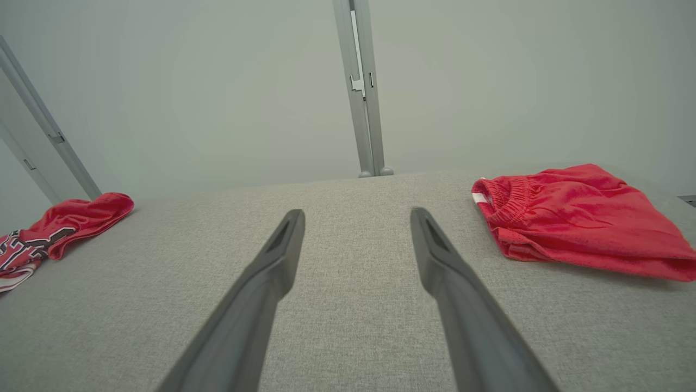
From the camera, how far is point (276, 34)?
22.5 in.
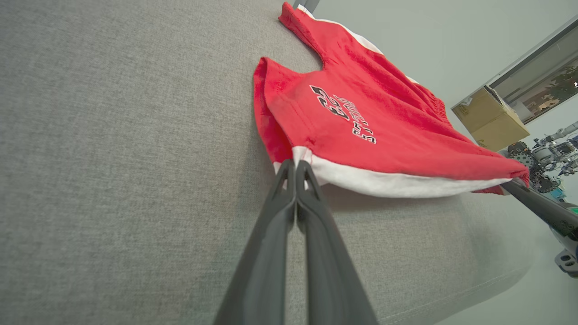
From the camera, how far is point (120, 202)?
3.9 in.
